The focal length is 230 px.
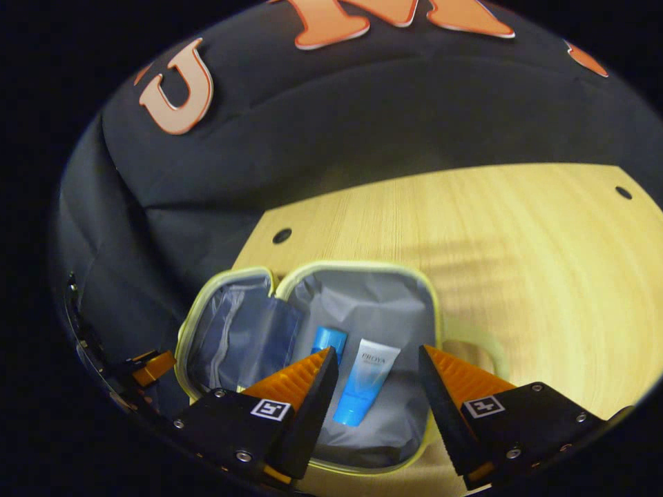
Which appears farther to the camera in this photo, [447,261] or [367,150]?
[367,150]

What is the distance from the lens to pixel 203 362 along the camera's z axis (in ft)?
1.040

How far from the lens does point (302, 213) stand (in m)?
0.564

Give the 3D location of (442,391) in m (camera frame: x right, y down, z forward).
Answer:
(0.047, 0.076, 0.073)

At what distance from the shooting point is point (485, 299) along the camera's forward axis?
0.235 metres

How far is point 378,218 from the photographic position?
429 millimetres

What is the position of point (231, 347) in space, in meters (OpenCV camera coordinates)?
(-0.176, 0.181, 0.311)

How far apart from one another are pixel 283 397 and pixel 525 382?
0.266 m

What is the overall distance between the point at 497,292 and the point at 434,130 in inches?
13.12

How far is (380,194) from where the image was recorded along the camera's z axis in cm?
48.2

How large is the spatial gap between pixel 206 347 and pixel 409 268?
15.66 inches

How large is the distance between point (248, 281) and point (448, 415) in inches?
14.99

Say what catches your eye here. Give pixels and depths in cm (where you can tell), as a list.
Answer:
- suitcase (436, 311): 18.6 cm
- tube (365, 381)
- tabletop (515, 263): 24.2 cm

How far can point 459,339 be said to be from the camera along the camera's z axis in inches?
8.55

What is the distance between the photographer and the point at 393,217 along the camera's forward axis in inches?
16.35

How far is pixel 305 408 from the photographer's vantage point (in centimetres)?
7.2

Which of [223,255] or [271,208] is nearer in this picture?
[271,208]

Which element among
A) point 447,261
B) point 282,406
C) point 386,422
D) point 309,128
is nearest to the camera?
point 282,406
